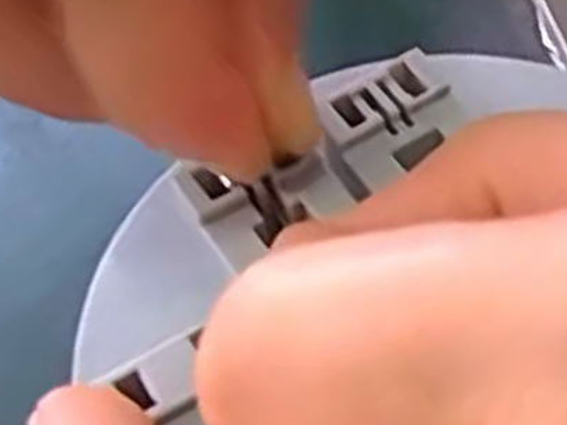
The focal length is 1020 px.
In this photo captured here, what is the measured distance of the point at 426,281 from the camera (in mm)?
87

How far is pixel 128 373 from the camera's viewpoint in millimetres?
137

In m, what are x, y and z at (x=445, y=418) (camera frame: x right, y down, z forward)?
(0.013, 0.017, 0.083)

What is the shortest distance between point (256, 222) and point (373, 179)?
1.9cm

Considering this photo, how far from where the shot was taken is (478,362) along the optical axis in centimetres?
8.1

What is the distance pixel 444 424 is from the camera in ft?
0.27

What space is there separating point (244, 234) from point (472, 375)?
0.07m

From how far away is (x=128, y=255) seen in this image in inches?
6.33

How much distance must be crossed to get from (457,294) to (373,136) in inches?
2.94

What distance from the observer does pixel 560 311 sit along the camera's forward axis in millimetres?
79

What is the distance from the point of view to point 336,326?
0.09 metres

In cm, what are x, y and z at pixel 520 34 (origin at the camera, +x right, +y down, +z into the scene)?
(4.6, -3.5, 19.6)

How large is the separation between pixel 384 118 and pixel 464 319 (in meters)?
0.08

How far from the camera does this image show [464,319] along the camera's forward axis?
0.08m

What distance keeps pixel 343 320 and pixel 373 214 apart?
44 millimetres

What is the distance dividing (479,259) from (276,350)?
20mm

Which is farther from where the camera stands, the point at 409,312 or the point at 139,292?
the point at 139,292

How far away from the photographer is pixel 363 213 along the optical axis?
0.434 feet

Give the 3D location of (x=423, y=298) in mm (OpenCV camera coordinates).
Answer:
(12, 7, 86)
